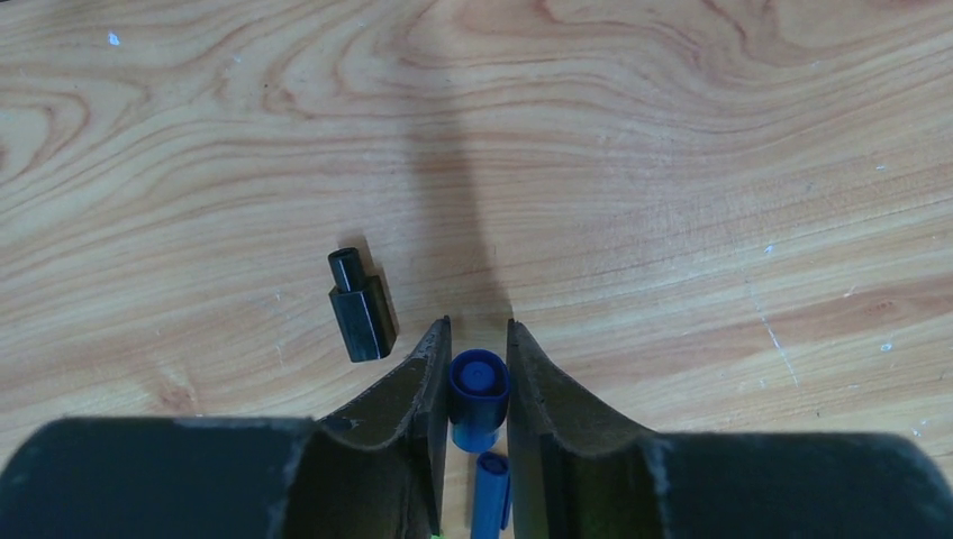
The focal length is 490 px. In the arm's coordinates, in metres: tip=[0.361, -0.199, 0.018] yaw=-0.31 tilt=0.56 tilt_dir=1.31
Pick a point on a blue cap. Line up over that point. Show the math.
Blue cap: pixel (478, 370)
Where the gripper would land: (480, 330)
Gap right in the image ≈ 0.000 m
Gap up in the image ≈ 0.002 m
Image right, in the arm's axes = (cos(yaw), sin(yaw)) = (cos(-0.31), sin(-0.31)) = (0.952, -0.305)
Image up, in the arm's axes = (-sin(yaw), cos(yaw)) = (0.305, 0.952)
Move = gap right × image right + gap up × image up = 0.000 × (0.952, -0.305) + 0.002 × (0.305, 0.952) = (0.001, 0.002) m
Target = tip + move = (0.361, -0.199) + (0.001, 0.002) = (0.362, -0.197) m
Length of the move = √(0.001² + 0.002²) = 0.002 m
Lined up before the move (within 0.02 m)? 0.002 < 0.02, so yes
